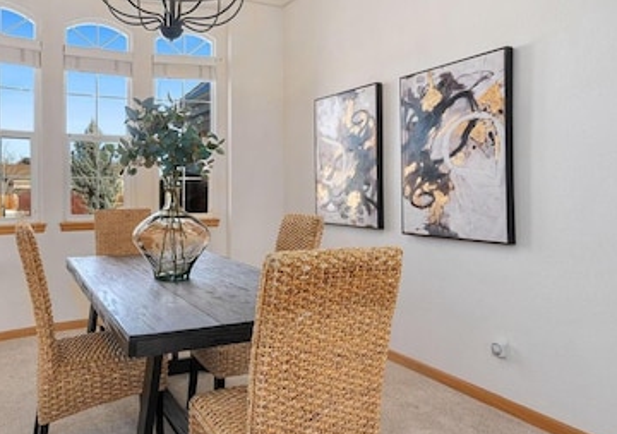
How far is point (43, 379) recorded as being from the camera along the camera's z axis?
1.94m

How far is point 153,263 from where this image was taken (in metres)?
2.35

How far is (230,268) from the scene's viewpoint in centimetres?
261

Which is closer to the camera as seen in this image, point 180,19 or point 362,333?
point 362,333

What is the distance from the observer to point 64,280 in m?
4.18

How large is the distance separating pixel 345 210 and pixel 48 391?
265 cm

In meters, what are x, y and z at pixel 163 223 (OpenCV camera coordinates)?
(-0.70, 0.03, 2.34)

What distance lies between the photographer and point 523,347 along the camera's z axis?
2811 mm

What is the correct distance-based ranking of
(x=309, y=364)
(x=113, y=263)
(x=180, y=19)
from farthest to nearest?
(x=113, y=263) > (x=180, y=19) > (x=309, y=364)

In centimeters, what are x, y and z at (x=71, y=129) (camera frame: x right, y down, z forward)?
(-207, -76, 419)

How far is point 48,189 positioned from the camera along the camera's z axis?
161 inches

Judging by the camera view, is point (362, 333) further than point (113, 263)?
No

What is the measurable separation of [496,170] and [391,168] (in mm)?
942

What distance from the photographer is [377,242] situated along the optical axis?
3.87m

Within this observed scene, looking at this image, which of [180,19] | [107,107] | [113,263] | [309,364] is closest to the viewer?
[309,364]

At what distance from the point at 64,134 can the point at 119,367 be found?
2.78 m

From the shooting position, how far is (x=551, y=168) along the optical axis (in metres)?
2.64

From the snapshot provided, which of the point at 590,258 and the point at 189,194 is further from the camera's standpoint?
the point at 189,194

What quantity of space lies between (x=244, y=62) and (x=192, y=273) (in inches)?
116

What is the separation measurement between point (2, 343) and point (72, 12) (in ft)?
9.22

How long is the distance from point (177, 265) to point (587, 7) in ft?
7.46

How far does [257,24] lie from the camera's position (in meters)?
4.87

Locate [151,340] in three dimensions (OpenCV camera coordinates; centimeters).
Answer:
(-47, 37, 147)
